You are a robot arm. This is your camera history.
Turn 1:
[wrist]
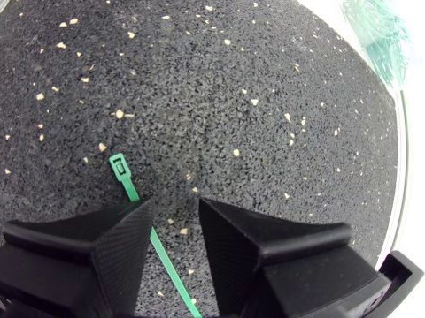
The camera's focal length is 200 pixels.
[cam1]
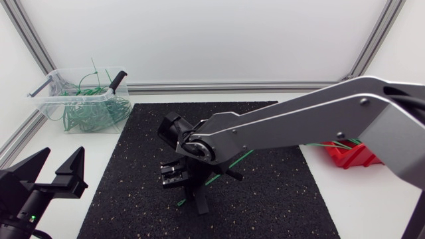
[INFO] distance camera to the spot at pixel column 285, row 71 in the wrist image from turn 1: 0.15 meters.
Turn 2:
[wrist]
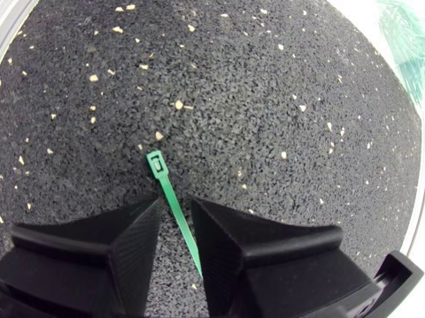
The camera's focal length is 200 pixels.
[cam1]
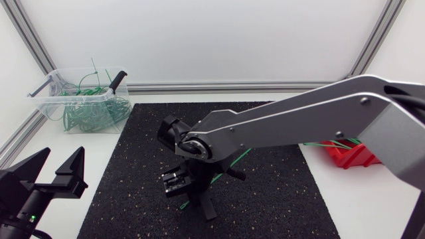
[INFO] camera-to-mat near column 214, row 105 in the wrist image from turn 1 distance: 0.13 meters.
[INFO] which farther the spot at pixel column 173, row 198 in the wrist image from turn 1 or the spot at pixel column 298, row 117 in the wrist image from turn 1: The spot at pixel column 298, row 117 in the wrist image from turn 1.
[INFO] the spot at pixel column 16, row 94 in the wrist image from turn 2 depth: 0.09 meters.
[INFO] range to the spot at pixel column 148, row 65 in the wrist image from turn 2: 0.11 meters.
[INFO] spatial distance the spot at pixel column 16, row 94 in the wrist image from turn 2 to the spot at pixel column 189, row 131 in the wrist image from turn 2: 0.13 meters.
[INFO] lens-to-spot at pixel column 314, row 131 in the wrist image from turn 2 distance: 0.14 meters.
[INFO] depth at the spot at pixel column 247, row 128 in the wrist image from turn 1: 0.13 meters.
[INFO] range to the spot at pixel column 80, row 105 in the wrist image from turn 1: 0.10 meters.
